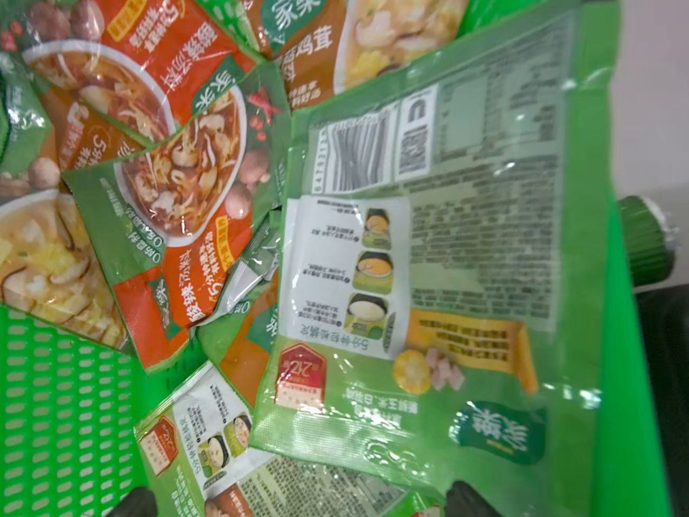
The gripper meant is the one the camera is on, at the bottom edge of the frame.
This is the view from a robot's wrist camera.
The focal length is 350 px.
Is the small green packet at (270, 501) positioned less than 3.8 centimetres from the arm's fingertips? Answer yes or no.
No.
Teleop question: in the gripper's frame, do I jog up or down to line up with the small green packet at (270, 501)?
Down.
